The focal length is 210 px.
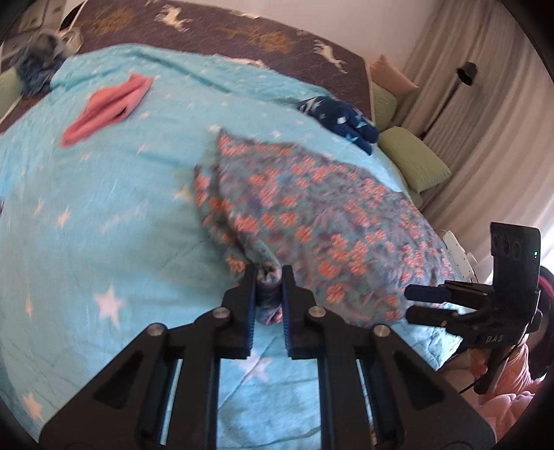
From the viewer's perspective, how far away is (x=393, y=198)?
382 millimetres

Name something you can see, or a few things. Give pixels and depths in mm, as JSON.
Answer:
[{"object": "dark blue starry garment", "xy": [339, 118], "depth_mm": 532}, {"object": "turquoise star bedspread", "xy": [87, 225], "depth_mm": 149}, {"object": "floral cloth", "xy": [312, 215], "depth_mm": 237}, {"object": "folded pink cloth", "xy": [107, 107], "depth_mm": 309}]

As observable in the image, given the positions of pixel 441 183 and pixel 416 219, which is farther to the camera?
pixel 441 183

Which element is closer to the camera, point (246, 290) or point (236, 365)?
point (246, 290)

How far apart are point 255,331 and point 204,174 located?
160 millimetres

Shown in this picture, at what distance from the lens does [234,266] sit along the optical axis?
0.151m

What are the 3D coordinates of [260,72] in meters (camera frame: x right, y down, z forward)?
(-0.030, -0.643, 0.774)

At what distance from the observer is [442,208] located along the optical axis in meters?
1.005

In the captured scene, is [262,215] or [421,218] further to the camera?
[421,218]

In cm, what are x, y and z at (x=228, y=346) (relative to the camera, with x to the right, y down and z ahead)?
(-1.4, 4.4, 6.3)

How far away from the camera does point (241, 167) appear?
9.57 inches

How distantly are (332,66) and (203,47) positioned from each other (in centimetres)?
73.9

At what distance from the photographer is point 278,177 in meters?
0.260

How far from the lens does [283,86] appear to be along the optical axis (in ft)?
2.660

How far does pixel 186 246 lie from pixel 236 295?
3.82 inches

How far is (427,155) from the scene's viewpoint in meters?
0.938

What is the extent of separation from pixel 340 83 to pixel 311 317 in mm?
1296

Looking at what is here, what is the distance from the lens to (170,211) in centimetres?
18.8
